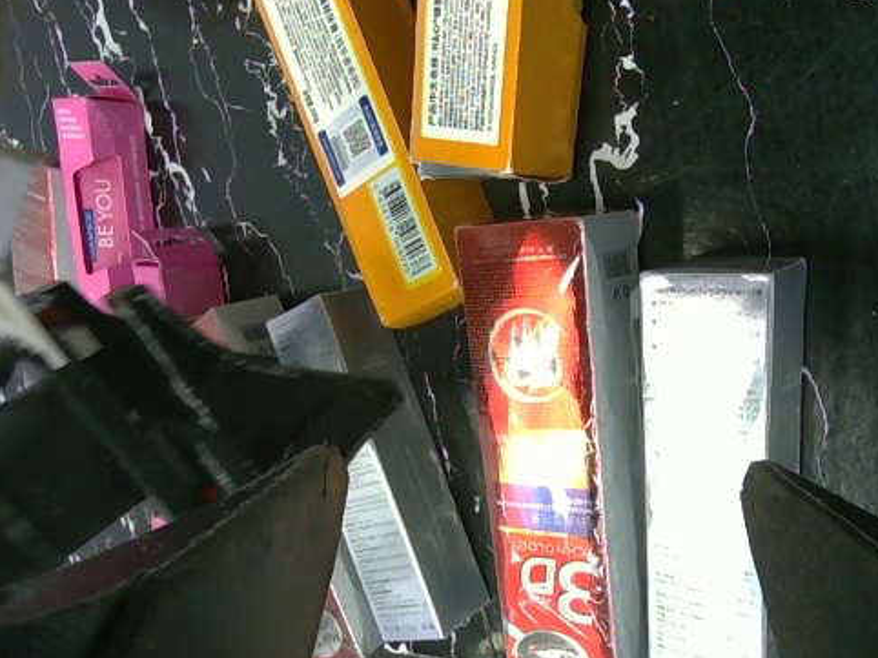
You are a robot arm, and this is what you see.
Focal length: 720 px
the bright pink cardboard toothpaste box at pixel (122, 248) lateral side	left
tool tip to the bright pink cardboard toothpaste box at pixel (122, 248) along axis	25.9 centimetres
